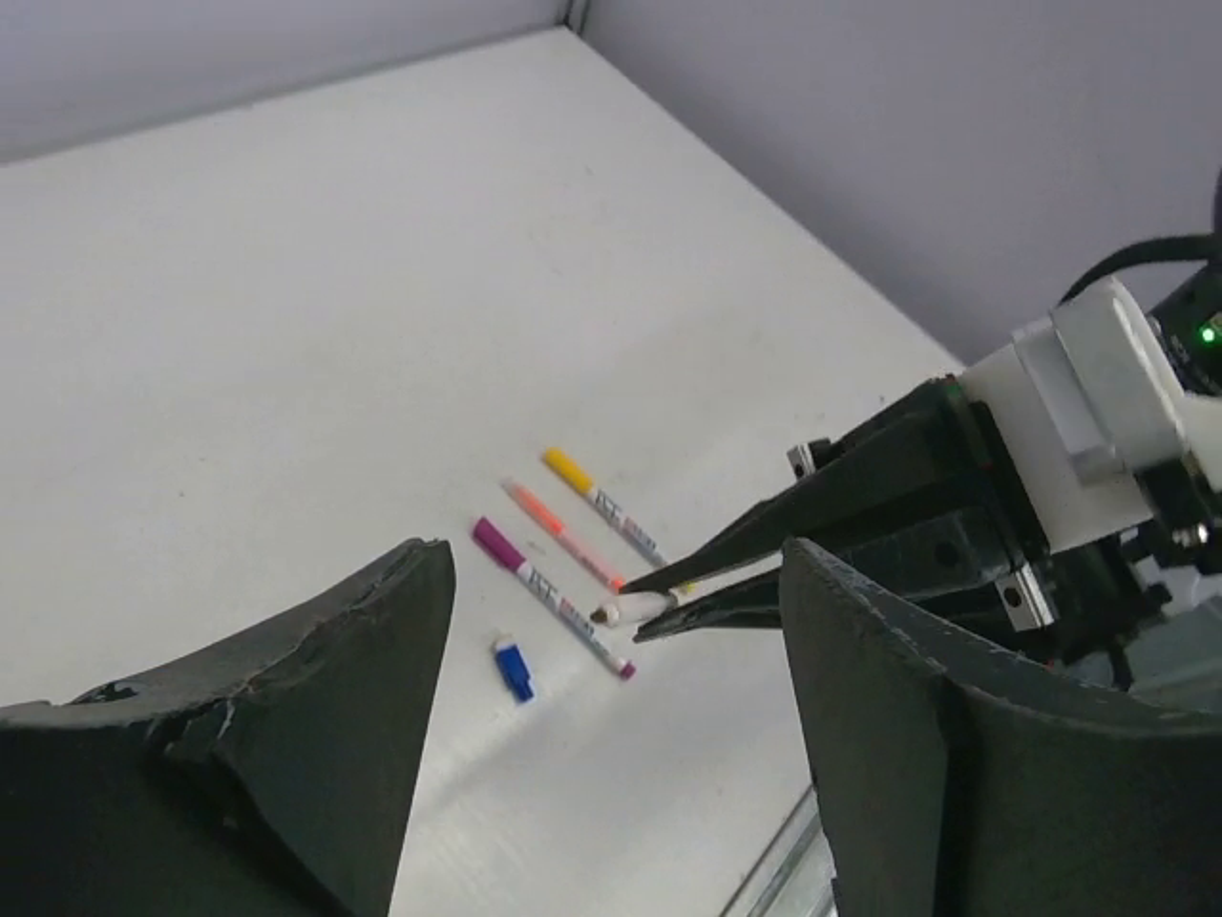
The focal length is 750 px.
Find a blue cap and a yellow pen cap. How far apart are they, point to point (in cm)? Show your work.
Blue cap: pixel (510, 663), depth ≈ 44.8 cm
Yellow pen cap: pixel (554, 457), depth ≈ 53.8 cm
Offset in the image plane ≈ 12.6 cm
Depth offset = 53.8 - 44.8 = 9.0 cm
Total distance = √(offset in the image plane² + depth offset²) = √(12.6² + 9.0²) = 15.5 cm
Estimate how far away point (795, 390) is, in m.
0.66
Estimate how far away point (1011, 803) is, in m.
0.06
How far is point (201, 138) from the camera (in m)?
0.60
